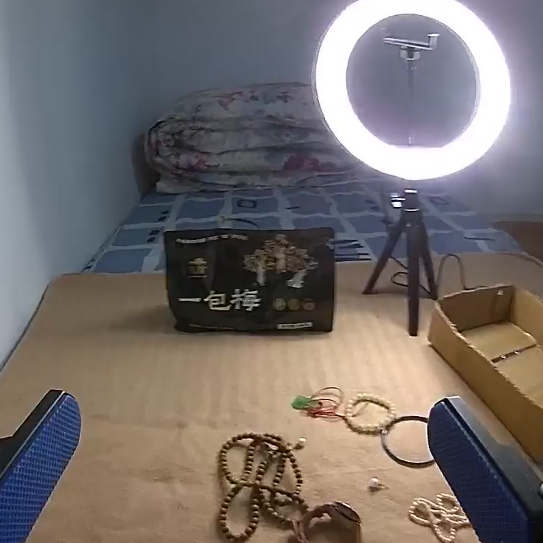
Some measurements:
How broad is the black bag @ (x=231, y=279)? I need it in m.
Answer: 0.143 m
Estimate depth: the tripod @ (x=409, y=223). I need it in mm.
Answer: 567 mm
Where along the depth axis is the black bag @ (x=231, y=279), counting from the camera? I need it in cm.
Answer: 57.9 cm
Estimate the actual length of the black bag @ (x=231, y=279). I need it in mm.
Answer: 231 mm
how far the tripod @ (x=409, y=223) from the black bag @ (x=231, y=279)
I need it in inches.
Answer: 10.4 in
